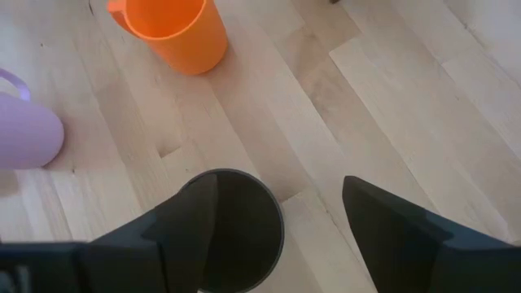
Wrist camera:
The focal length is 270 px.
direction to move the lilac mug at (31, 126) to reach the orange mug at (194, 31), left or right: right
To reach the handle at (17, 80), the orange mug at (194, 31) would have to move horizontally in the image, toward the left.
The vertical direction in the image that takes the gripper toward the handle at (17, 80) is up.
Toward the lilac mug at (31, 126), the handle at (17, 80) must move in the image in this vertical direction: down.
